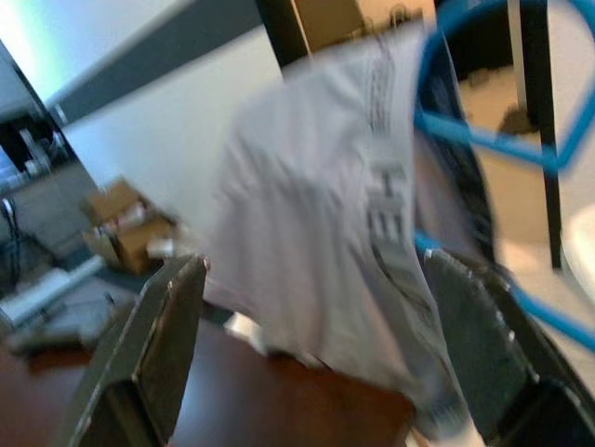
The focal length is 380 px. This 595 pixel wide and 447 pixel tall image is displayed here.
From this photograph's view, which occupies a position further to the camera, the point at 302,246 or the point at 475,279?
the point at 302,246

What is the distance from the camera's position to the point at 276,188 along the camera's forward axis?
0.824ft

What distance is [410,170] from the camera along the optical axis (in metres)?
0.174

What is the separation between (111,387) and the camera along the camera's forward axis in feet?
0.209

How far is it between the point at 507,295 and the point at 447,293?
0.021 m

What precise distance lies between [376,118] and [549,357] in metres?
0.141

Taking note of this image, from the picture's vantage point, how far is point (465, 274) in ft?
0.289

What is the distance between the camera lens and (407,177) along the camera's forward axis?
17.4 centimetres

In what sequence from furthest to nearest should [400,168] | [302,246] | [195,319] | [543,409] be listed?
[302,246], [400,168], [195,319], [543,409]

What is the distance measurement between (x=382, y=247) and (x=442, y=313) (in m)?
0.093

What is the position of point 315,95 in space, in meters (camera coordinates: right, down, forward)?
(0.009, -0.076, 0.222)

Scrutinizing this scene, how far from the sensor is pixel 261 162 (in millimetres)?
257

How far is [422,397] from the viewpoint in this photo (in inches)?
10.71

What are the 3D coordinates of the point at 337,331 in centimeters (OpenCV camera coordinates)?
(2.8, 8.1, 28.3)

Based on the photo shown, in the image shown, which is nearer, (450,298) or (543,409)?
(543,409)

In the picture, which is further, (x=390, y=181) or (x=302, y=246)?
(x=302, y=246)

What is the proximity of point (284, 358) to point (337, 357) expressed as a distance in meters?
0.085

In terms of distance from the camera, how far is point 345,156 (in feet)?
0.676

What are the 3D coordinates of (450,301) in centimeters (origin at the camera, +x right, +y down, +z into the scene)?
(3.8, 2.0, 9.6)

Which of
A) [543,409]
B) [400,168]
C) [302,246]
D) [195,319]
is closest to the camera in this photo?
[543,409]

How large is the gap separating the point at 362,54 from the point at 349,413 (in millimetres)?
260

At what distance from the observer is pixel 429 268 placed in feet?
0.356

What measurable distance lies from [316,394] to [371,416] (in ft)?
0.173
